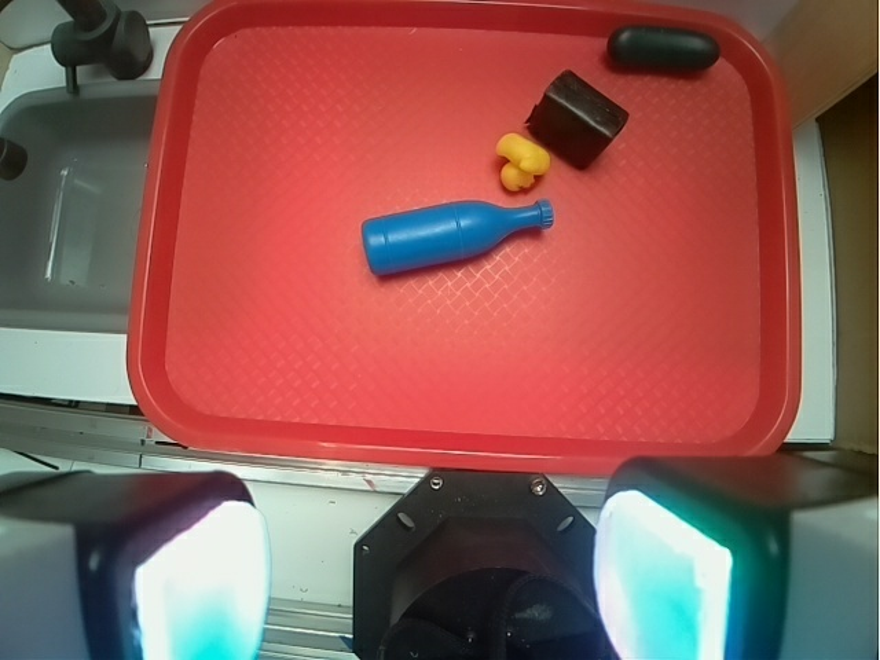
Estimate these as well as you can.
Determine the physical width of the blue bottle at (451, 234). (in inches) ~1.5 in
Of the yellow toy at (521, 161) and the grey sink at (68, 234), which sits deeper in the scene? The grey sink
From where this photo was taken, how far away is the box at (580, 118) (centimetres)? ~28.3 cm
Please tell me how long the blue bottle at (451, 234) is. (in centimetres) ~12.6 cm
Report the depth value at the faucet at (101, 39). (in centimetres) ~32.1 cm
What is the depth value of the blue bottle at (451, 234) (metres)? ~0.287 m
